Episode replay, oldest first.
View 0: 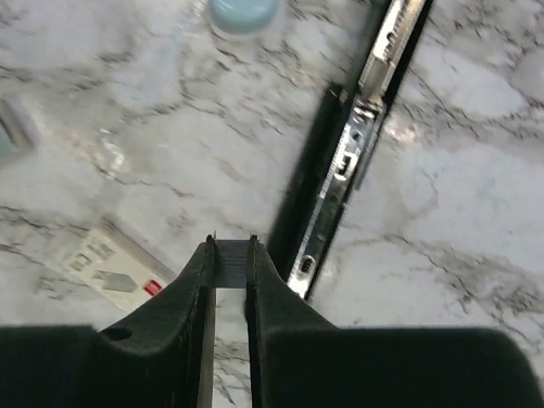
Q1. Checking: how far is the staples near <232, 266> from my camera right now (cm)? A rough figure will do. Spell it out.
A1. fifteen centimetres

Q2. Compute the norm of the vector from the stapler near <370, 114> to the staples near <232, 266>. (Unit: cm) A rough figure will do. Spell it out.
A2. eleven centimetres

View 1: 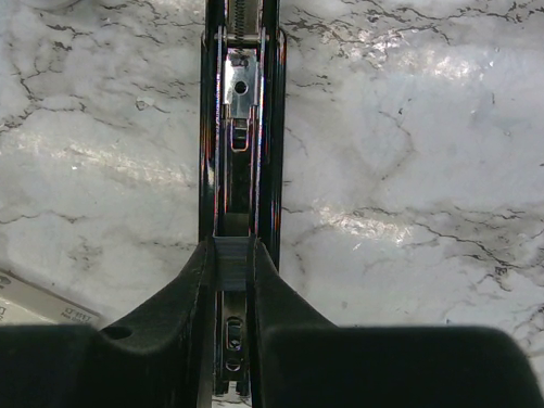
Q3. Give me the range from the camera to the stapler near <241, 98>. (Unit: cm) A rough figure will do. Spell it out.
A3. fifteen centimetres

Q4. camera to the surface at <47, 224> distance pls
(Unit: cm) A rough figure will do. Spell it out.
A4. eighteen centimetres

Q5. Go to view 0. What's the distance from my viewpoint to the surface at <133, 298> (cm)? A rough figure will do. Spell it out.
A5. twenty-three centimetres

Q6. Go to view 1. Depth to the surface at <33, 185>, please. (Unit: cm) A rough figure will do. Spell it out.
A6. eighteen centimetres

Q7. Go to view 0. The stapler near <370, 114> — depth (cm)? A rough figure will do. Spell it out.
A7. twenty-one centimetres

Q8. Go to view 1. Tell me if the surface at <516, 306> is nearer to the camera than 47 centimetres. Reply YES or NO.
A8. YES

